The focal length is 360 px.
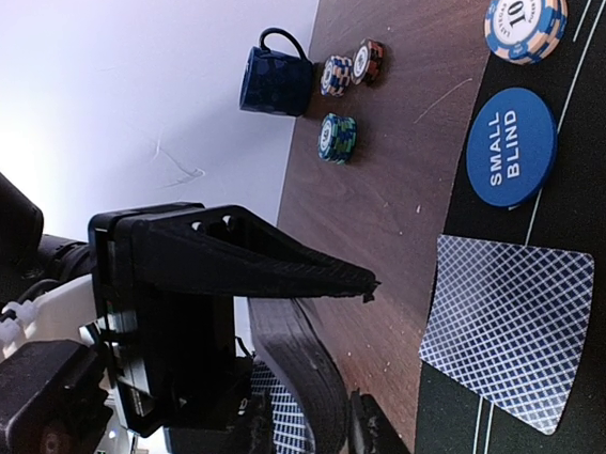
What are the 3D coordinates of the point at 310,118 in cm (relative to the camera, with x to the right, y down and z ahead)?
(0.9, -13.7, 44.3)

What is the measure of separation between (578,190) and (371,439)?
9.9 cm

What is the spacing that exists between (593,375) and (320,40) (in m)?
0.47

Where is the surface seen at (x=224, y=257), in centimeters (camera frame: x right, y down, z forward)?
(-2.4, 1.0, 11.2)

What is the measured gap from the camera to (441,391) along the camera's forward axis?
149mm

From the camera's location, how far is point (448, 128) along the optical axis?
0.571ft

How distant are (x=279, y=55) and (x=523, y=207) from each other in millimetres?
399

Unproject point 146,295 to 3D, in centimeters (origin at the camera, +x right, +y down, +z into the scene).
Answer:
(-5.6, 2.5, 12.0)

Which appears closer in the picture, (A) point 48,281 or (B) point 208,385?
(A) point 48,281

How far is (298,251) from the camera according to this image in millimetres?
141

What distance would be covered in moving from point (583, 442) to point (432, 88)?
187 millimetres

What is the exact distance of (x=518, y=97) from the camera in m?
0.12

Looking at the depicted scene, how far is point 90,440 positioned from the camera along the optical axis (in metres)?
0.08

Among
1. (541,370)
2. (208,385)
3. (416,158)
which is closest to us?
(541,370)

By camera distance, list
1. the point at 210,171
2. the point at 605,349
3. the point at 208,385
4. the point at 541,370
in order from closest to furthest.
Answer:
the point at 605,349, the point at 541,370, the point at 208,385, the point at 210,171

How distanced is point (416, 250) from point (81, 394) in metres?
0.17

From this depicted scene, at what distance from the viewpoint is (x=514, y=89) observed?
4.72 inches

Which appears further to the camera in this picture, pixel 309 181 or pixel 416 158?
pixel 309 181

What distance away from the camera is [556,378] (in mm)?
92

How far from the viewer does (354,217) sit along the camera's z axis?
0.28 m

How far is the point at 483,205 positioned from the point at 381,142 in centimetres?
12.1

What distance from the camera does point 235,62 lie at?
0.54 meters

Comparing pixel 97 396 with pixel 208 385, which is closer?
pixel 97 396
